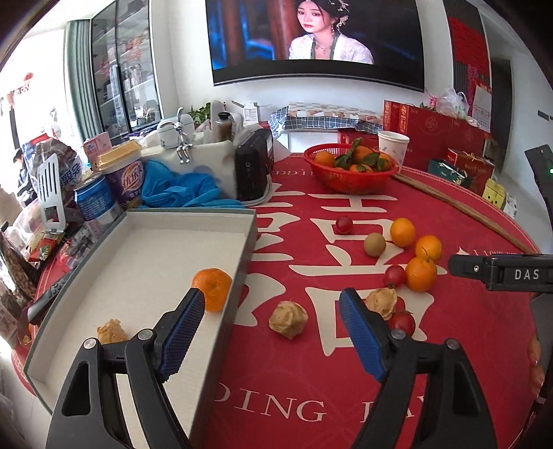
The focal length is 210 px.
closest to cam between the papery husk fruit at pixel column 111, row 331 and the kiwi at pixel column 374, row 244? Answer in JSON.
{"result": "papery husk fruit"}

farther from camera: point column 328, row 361 than the grey box lid tray at pixel column 145, row 263? Answer in JSON.
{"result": false}

What's the distance from my viewpoint to point column 108, row 111, in mm? Answer in JSON.
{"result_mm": 1520}

The paper cup at pixel column 393, row 143 or the black box at pixel column 254, row 169, which one's closer? Answer in JSON.
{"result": "black box"}

What's the camera's distance to point column 165, row 165, in mm? Answer in JSON.
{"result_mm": 289}

